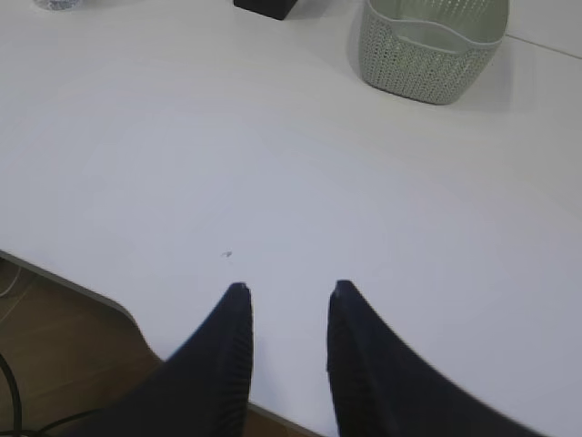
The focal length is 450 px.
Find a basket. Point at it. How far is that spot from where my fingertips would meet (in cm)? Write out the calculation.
Where the fingertips would meet: pixel (288, 294), depth ≈ 12.1 cm
Basket: pixel (425, 49), depth ≈ 46.1 cm
Forward = object depth - fingertip depth = 46.1 - 12.1 = 34.0 cm
Right of the fingertips ≈ 13.7 cm
Down from the fingertips ≈ -18.0 cm
Straight-line distance = sqrt(forward^2 + right^2 + down^2) = sqrt(34.0^2 + 13.7^2 + (-18.0)^2) = 40.8 cm
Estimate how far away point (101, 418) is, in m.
0.06
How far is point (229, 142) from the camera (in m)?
0.45
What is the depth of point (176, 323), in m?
0.33
